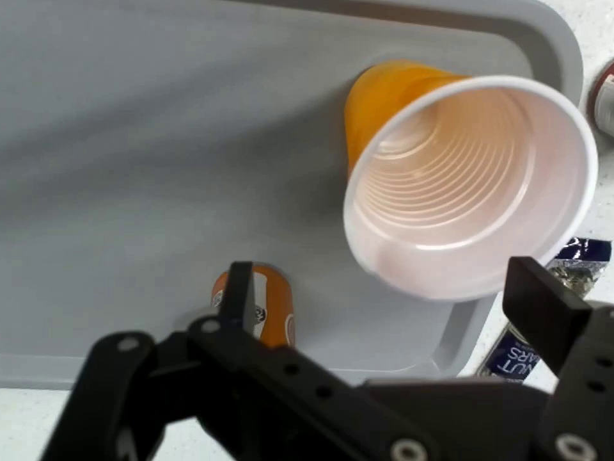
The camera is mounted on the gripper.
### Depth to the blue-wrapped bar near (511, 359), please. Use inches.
around 14.8 inches

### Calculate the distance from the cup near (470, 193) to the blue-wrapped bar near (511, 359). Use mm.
around 210 millimetres

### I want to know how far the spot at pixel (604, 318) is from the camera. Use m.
around 0.113 metres

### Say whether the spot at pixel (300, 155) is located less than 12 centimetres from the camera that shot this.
no

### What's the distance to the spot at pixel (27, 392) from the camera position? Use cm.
around 37.8 centimetres

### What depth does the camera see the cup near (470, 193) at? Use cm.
around 22.5 centimetres

